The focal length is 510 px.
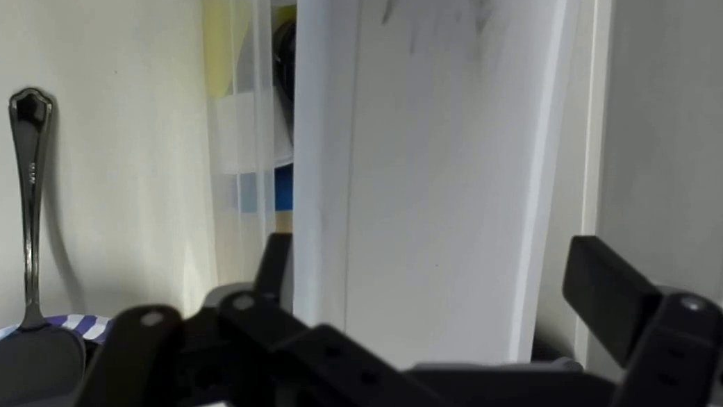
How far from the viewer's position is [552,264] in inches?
18.55

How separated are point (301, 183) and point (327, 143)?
0.022 metres

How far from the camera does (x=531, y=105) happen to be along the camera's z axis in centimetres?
31.6

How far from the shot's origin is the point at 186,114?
12.04 inches

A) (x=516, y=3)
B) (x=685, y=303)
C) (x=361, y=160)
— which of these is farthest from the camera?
(x=516, y=3)

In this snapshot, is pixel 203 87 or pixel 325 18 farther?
pixel 203 87

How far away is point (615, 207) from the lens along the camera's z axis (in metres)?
0.434

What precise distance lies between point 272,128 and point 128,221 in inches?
4.12

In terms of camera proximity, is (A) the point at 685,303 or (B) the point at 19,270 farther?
(B) the point at 19,270

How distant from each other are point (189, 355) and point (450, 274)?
22.0 centimetres

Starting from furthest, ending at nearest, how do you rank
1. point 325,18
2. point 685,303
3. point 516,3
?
point 516,3, point 325,18, point 685,303

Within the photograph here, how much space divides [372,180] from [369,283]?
5.7 centimetres

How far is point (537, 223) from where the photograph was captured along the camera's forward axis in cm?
34.5

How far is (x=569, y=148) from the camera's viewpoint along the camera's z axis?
429mm

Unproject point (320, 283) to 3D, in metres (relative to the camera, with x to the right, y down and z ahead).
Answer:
(-0.020, 0.039, 0.247)

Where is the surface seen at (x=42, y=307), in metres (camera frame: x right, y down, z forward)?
(-0.181, 0.059, 0.281)

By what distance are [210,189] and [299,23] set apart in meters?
0.153

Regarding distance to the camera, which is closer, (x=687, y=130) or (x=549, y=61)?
(x=549, y=61)

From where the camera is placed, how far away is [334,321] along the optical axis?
26.0cm

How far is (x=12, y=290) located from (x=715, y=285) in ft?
1.538

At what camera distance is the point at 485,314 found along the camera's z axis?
33.8cm

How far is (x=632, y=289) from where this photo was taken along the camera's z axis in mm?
130

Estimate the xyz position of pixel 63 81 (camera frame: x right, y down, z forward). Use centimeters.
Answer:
(-15.7, -6.4, 25.9)
